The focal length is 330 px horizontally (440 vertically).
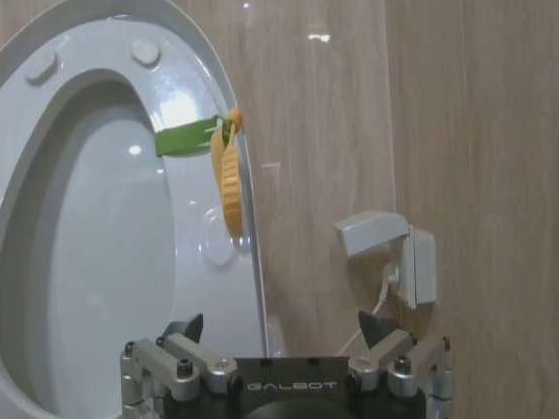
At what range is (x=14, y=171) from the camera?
35.3 cm

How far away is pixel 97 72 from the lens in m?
0.40

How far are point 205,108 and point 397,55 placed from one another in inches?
17.61

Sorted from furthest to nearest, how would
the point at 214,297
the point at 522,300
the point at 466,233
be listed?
1. the point at 466,233
2. the point at 522,300
3. the point at 214,297

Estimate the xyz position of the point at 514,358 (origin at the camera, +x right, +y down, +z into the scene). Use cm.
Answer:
(27.7, 13.2, 38.0)

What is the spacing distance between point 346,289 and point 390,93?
30.2cm

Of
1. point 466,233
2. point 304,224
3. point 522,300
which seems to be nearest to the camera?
point 522,300

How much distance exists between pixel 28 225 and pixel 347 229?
458mm

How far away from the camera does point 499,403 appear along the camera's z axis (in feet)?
1.34

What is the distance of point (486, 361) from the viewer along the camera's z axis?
429mm

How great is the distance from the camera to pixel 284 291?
624mm

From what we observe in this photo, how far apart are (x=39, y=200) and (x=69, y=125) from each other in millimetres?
78

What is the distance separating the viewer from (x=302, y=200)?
0.63 m

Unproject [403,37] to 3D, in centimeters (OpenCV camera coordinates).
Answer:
(23.5, -24.5, 62.3)

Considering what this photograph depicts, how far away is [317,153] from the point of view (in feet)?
2.10

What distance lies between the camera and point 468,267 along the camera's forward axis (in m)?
0.46

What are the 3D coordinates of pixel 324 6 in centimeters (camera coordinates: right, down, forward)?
(9.1, -31.0, 66.4)

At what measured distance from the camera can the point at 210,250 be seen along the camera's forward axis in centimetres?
30.8

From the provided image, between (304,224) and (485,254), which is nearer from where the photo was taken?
(485,254)

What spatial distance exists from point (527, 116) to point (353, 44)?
14.70 inches

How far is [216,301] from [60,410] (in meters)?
0.22

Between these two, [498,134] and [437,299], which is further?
[437,299]

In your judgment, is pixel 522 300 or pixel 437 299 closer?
pixel 522 300
